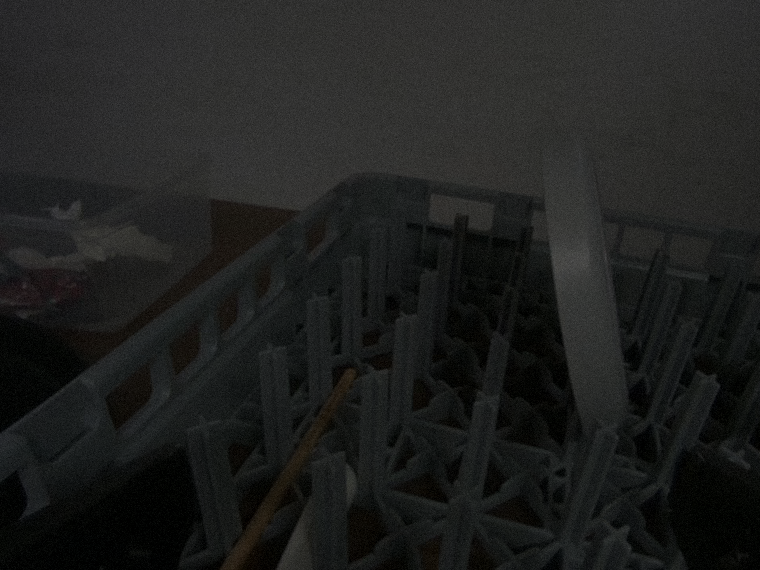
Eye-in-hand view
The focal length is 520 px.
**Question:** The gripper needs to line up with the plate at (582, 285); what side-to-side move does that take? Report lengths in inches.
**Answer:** 2.5 in right.

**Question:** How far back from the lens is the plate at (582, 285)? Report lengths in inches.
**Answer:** 8.8 in.

